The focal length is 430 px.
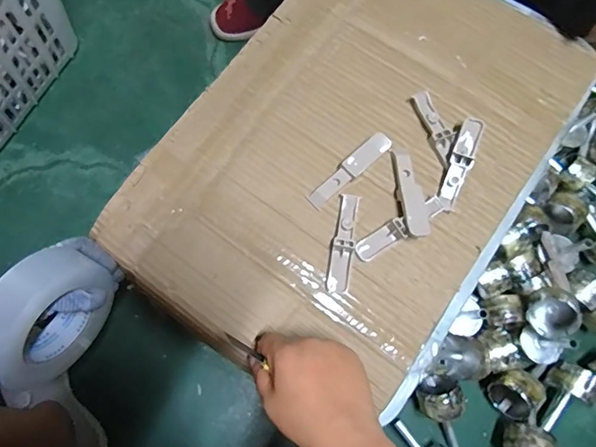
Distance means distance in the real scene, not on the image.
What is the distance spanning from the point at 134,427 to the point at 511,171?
616mm

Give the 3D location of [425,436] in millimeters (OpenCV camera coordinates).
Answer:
(188, 326, 699)

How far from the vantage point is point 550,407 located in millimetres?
710

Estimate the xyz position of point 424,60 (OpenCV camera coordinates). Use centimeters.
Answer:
(13.8, -18.4, 51.3)

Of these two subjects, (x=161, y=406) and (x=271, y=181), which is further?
(x=161, y=406)

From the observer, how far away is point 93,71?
75.4 cm

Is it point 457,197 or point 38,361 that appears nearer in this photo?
point 38,361

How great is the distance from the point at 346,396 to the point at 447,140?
286 mm

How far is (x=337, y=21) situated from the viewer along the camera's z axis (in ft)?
1.681

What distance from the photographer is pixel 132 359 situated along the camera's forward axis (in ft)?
2.167

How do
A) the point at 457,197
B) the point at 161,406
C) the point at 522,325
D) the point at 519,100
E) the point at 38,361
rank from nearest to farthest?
the point at 38,361
the point at 457,197
the point at 519,100
the point at 161,406
the point at 522,325

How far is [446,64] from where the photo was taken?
1.694 ft

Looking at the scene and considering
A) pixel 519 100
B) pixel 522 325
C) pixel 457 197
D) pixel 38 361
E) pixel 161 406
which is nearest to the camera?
pixel 38 361

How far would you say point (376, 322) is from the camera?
435 millimetres

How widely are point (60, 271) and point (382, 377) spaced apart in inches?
12.01

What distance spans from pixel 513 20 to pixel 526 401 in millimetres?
510

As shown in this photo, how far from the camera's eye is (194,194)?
435mm

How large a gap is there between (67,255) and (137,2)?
0.682m

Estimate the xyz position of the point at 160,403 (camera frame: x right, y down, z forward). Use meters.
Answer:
(-0.216, 0.282, 0.651)

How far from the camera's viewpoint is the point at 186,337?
0.677 m

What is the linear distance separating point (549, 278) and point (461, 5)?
43.0 cm

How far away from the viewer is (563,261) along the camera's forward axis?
2.459 ft

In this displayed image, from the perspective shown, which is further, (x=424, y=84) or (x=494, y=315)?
(x=494, y=315)
